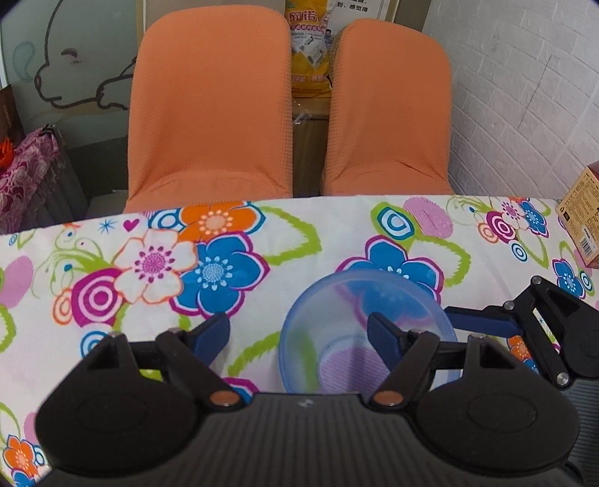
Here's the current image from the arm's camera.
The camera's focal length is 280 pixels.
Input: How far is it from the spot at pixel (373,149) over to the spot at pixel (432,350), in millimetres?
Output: 680
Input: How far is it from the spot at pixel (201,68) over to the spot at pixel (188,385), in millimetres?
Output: 592
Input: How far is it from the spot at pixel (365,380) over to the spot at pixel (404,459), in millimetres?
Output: 128
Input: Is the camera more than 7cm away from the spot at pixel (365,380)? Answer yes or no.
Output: Yes
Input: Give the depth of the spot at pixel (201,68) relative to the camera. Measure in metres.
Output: 0.452
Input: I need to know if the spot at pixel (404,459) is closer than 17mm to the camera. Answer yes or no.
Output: No
